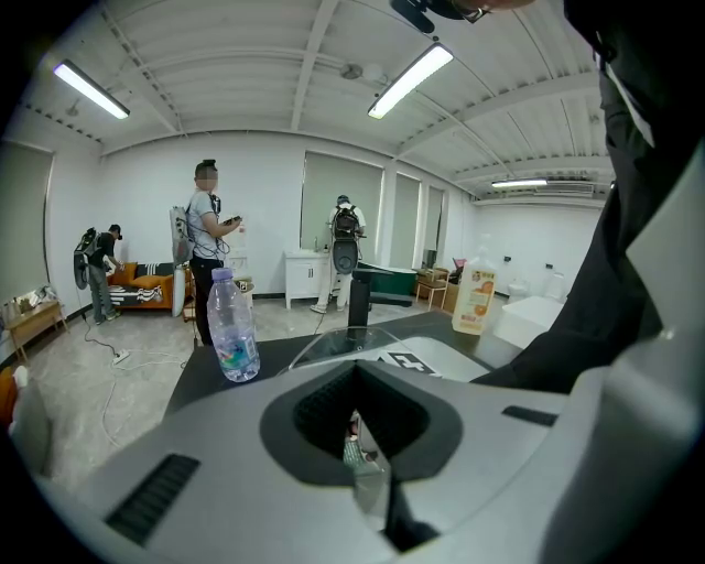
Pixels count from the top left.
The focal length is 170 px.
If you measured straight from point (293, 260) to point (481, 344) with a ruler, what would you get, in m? roughly 2.16m
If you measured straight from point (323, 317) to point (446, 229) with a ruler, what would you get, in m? roughly 3.69m
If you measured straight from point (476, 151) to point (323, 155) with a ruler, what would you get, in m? roughly 2.78m
